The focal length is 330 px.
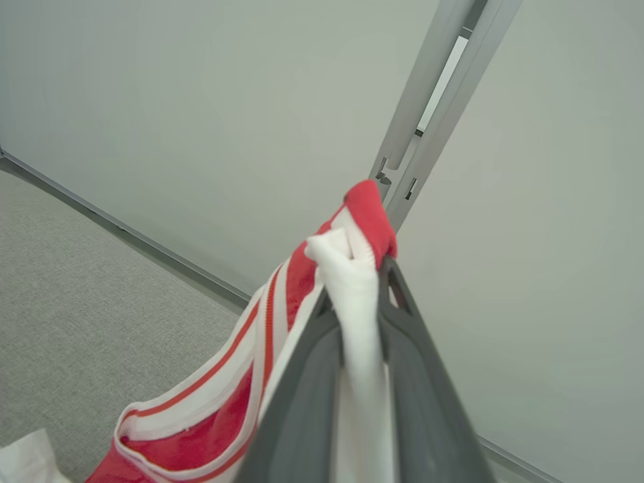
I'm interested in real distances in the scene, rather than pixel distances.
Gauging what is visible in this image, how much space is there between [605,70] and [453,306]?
0.373 m

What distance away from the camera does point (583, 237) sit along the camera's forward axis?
40.2 cm

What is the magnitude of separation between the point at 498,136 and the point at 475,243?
154mm

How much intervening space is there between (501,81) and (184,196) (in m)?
0.601

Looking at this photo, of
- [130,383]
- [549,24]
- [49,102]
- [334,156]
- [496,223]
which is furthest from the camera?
[49,102]

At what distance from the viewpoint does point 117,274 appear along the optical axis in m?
0.376

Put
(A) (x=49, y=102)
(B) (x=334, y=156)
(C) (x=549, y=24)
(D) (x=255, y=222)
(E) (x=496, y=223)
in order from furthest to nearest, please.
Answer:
(A) (x=49, y=102), (D) (x=255, y=222), (B) (x=334, y=156), (E) (x=496, y=223), (C) (x=549, y=24)

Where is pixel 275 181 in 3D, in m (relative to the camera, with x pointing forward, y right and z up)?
(0.591, -0.080, 0.105)

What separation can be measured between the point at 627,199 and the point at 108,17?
0.847 m

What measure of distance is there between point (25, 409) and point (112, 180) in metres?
0.646

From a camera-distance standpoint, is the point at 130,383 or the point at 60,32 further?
the point at 60,32

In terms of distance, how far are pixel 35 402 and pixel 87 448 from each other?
5.4 centimetres

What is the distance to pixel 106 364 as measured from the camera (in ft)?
0.948

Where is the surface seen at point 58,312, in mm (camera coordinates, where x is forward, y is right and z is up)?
(312, -236, -64)

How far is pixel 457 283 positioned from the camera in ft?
1.674

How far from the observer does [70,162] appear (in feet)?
2.671

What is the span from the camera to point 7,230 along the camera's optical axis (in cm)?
37.0

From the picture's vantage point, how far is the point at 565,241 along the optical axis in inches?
16.30

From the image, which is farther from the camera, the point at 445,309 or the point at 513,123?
the point at 445,309

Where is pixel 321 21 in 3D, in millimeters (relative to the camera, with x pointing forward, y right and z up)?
(447, 0, 299)

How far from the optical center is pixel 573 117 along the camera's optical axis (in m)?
0.357

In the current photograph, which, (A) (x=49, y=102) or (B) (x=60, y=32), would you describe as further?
(A) (x=49, y=102)

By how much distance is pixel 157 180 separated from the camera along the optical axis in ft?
2.349
